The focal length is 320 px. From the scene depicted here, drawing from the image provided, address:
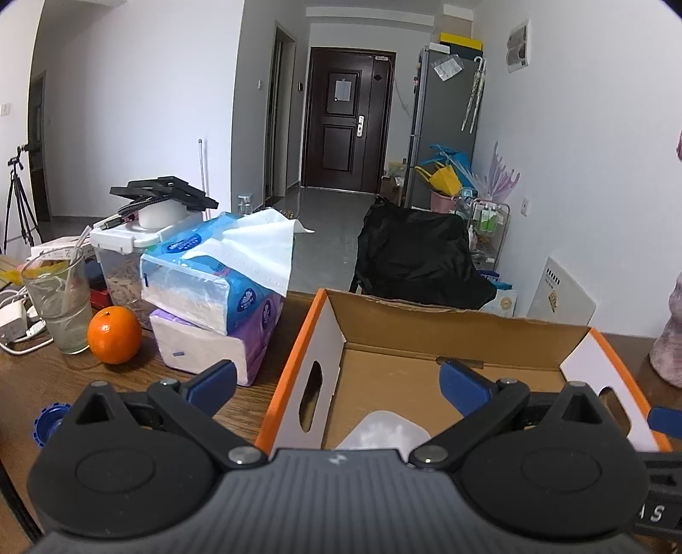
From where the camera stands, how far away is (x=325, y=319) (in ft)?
0.981

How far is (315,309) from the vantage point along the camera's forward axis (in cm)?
28.2

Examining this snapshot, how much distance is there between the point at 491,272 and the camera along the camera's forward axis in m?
1.778

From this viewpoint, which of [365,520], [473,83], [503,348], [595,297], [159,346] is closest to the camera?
[365,520]

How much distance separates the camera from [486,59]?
200.7 cm

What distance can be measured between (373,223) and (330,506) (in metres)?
1.333

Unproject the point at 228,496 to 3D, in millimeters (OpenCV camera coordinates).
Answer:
(-20, 38, 45)

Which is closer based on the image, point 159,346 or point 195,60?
point 159,346

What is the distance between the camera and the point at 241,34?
185.1cm

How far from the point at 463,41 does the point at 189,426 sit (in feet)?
10.637

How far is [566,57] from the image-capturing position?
0.911 meters

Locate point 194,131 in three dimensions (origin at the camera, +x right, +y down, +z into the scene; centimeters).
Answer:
(-119.0, -124.9, 220.8)

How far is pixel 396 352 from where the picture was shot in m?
0.341

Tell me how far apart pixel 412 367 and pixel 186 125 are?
8.791ft

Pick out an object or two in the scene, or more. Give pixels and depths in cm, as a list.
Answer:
- frosted plastic container (383, 431): 16.0 cm

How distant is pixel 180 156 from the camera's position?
230.9 centimetres

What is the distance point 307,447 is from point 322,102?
460.3 cm

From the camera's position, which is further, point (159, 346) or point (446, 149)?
point (446, 149)
